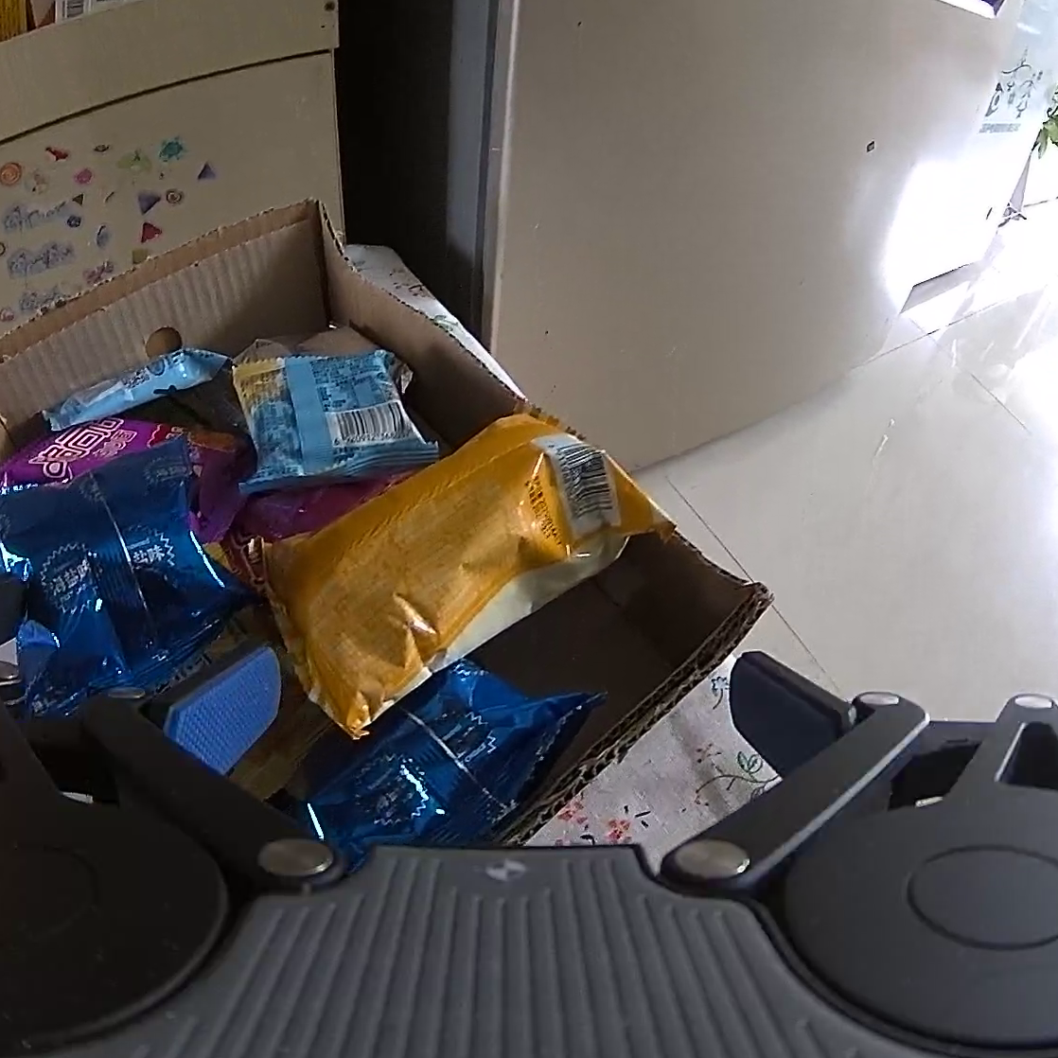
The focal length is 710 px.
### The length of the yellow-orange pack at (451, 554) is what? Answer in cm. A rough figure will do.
approx. 11 cm

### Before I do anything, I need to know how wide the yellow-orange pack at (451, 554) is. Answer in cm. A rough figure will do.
approx. 5 cm

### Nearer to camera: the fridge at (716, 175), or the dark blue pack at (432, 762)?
the dark blue pack

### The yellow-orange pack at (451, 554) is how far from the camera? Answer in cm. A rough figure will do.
approx. 20 cm

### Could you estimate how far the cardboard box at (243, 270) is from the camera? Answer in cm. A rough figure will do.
approx. 33 cm

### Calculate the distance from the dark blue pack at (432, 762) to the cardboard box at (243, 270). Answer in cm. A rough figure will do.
approx. 26 cm

